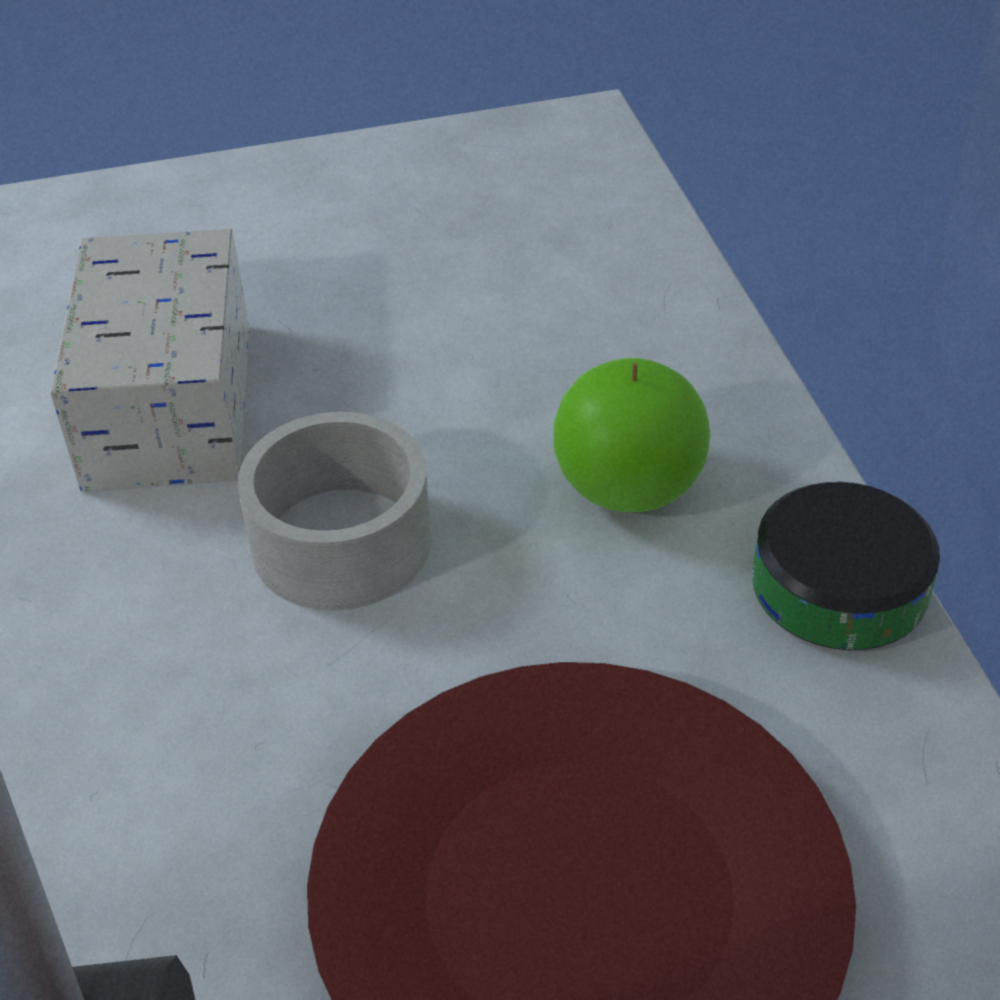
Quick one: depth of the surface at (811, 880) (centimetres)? 60.5 centimeters
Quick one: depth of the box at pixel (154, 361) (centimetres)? 75.8 centimeters
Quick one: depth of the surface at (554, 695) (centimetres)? 67.4 centimeters
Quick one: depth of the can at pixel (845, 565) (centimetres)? 69.7 centimeters
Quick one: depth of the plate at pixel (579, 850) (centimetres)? 62.8 centimeters
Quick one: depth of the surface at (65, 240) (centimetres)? 95.6 centimeters
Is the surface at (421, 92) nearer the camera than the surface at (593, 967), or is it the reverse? the surface at (593, 967)
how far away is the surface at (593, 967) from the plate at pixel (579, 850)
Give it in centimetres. 5.3 centimeters
